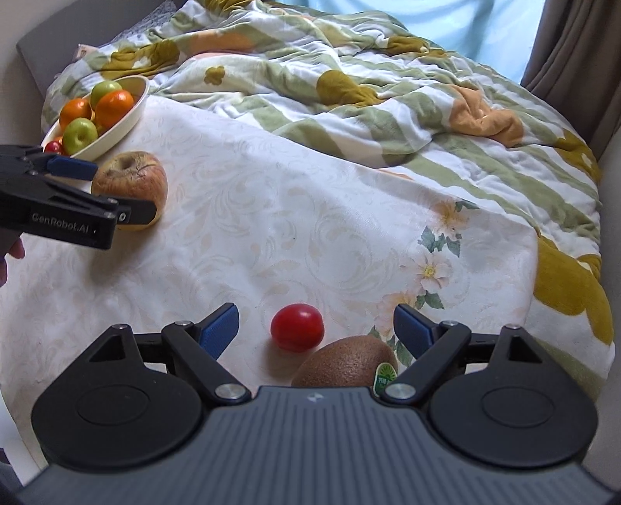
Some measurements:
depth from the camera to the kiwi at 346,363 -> 5.4 in
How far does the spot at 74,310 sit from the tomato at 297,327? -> 7.8 in
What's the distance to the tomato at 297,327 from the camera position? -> 6.3 in
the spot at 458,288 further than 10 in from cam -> nope
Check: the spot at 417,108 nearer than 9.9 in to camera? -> nope
